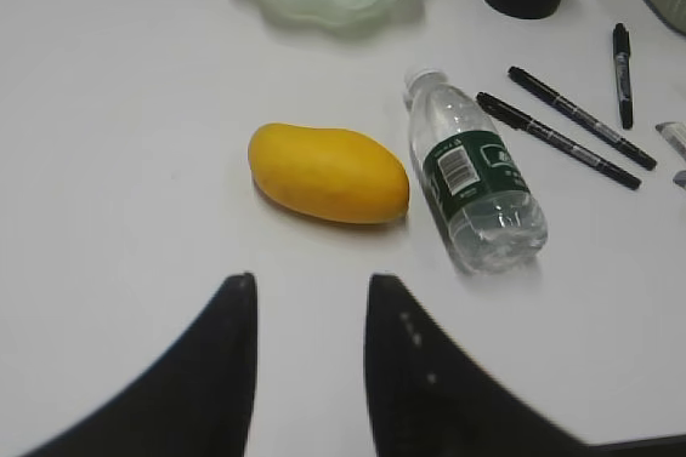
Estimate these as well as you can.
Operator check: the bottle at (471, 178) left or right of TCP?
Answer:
Right
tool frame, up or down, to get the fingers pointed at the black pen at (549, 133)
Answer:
Down
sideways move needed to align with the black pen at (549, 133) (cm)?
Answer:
Right by 19.6 centimeters
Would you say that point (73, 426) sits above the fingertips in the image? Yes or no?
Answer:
No
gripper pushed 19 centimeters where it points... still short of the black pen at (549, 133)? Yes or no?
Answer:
Yes
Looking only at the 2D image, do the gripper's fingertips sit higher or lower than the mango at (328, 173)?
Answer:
Lower
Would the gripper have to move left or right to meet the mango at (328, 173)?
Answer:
Right
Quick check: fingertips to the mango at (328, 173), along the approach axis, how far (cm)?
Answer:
26.3 centimeters
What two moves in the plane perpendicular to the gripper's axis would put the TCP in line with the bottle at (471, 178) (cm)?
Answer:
Right by 10.8 centimeters, down by 7.6 centimeters
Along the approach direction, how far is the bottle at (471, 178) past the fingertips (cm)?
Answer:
25.9 centimeters
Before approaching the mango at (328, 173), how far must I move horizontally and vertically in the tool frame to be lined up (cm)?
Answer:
Right by 1.6 centimeters, down by 7.4 centimeters
